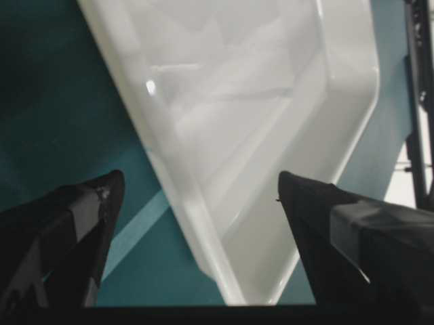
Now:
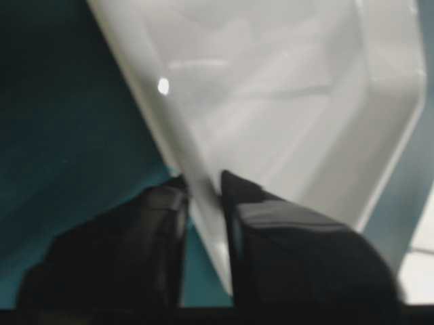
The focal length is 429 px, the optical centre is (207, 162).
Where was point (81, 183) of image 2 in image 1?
[67, 160]
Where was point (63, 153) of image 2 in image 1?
[51, 132]
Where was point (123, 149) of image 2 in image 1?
[104, 131]
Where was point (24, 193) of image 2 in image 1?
[17, 167]
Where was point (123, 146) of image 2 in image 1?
[105, 129]
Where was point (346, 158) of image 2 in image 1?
[308, 148]
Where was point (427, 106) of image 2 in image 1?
[383, 105]
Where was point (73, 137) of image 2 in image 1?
[60, 119]
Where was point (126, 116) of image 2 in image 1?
[107, 102]
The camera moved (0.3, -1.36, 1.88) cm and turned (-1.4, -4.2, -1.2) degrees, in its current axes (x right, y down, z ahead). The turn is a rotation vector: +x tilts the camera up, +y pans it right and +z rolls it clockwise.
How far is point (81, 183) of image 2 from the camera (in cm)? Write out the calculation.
Same point in image 1: (67, 160)
Lens distortion: small
With the camera's turn undone = (67, 160) rotated by (1.4, 4.2, 1.2) degrees = (101, 147)
Shift in y = 147 - 183 = -36 px
Pixels from centre = 147 - 162 = -15 px
Depth = (focal length * move down - pixels from centre * move ahead) / shift = (429 * (-1.36) - (-15) * 1.88) / (-36) = (-583.44 - (-28.2)) / (-36) = -555.24 / (-36) = 15.4 cm
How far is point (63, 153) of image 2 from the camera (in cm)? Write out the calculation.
Same point in image 1: (51, 132)
Lens distortion: small
With the camera's turn undone = (51, 132) rotated by (1.4, 4.2, 1.2) degrees = (86, 119)
Shift in y = 119 - 153 = -34 px
Pixels from centre = 119 - 162 = -43 px
Depth = (focal length * move down - pixels from centre * move ahead) / shift = (429 * (-1.36) - (-43) * 1.88) / (-34) = (-583.44 - (-80.84)) / (-34) = -502.6 / (-34) = 14.8 cm
